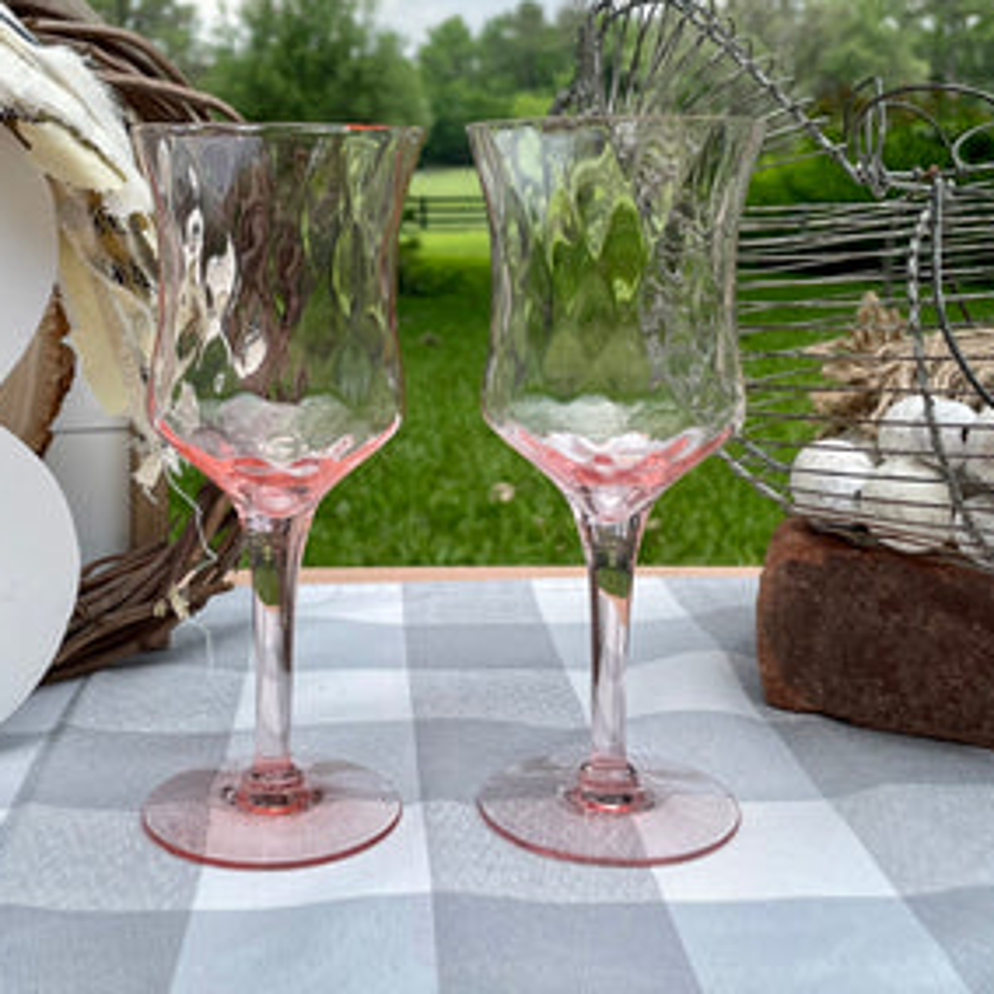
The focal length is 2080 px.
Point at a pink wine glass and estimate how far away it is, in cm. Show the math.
Pixel: (610, 418)
Endpoints: (610, 859), (617, 117)
Size in the image = sqrt((617 - 610)**2 + (859 - 117)**2) = 742 px
True size ~ 19.2 cm
Depth = focal length * true size / size in the image = 2080 * 19.2 / 742 = 53.8 cm
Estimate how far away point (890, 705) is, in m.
0.612
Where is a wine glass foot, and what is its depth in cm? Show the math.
Pixel: (610, 810)
Endpoints: (477, 803), (736, 820)
Size in the image = sqrt((736 - 477)**2 + (820 - 803)**2) = 260 px
True size ~ 6.9 cm
Depth = focal length * true size / size in the image = 2080 * 6.9 / 260 = 55.2 cm
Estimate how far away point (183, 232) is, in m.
0.542
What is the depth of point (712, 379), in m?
0.543
